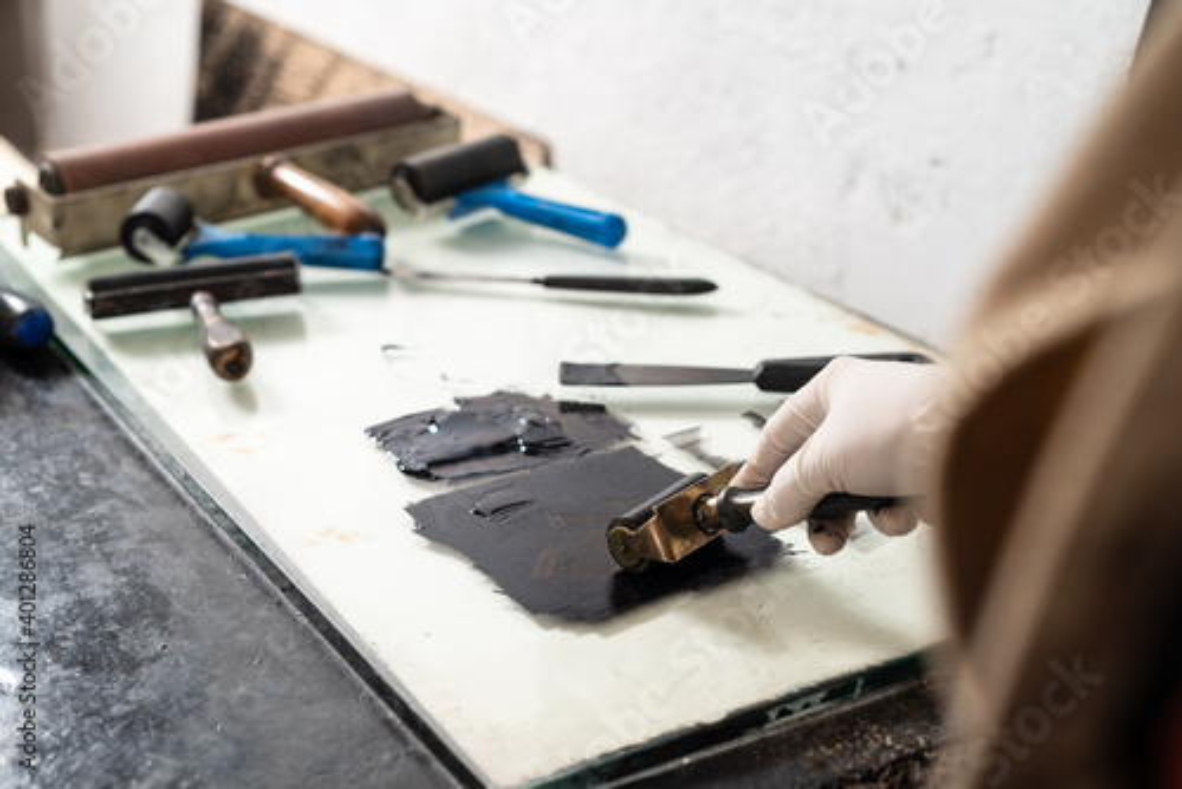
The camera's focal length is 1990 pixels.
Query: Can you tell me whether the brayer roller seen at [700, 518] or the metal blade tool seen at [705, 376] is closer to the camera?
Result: the brayer roller
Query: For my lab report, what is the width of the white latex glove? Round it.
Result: 0.1 m
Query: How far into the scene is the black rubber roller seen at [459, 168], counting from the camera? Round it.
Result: 1.6 m
